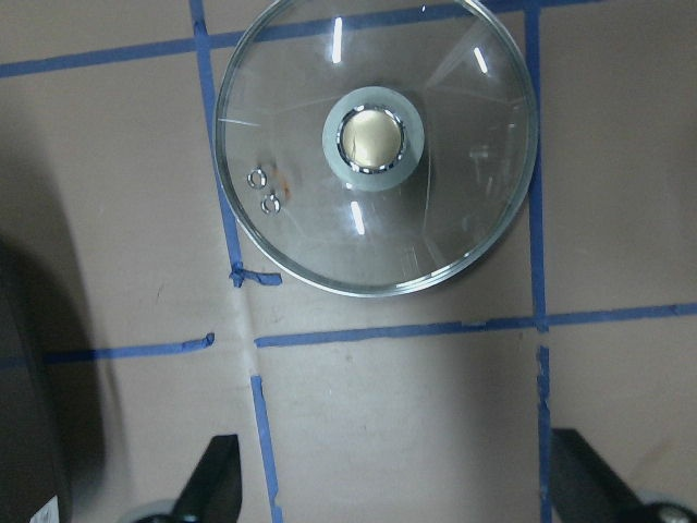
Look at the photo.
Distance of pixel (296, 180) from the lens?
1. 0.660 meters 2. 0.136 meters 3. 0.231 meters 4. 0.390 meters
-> 4
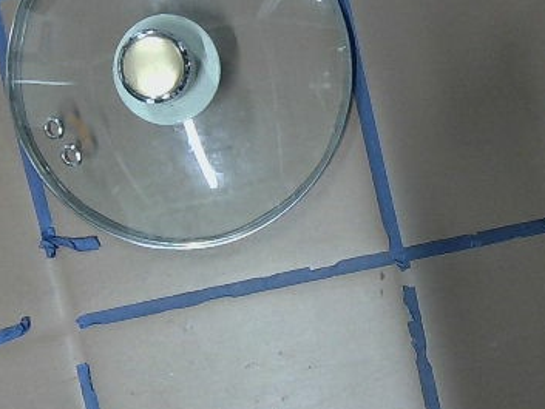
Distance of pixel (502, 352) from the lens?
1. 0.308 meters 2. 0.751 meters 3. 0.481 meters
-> 3
